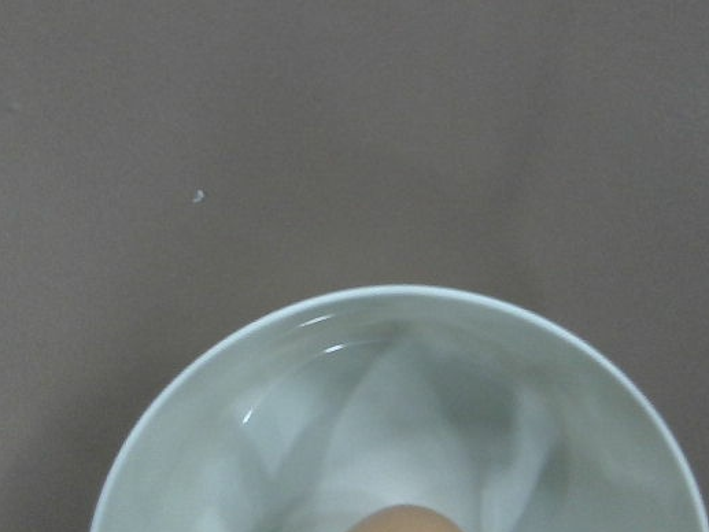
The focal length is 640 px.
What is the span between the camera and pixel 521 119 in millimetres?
169

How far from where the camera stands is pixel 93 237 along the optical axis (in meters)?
0.17

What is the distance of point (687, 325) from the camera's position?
0.562 feet

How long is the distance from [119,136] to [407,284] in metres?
0.09

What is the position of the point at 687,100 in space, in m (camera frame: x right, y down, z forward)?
(0.089, -0.044, 0.170)

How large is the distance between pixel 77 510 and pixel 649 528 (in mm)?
143

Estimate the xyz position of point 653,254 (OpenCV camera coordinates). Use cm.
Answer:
(8.0, -0.3, 17.1)

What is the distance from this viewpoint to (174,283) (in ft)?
0.55

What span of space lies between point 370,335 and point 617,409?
6.2 centimetres

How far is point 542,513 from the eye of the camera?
0.17 metres

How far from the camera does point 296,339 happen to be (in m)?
0.16

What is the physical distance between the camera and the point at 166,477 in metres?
0.15

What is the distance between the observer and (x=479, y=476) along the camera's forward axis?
16.7 cm

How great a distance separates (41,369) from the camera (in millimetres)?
168

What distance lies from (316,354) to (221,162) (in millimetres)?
56

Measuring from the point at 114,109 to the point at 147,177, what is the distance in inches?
0.79

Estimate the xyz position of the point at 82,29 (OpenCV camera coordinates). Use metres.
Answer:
(-0.071, -0.062, 0.166)

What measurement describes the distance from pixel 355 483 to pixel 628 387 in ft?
0.23
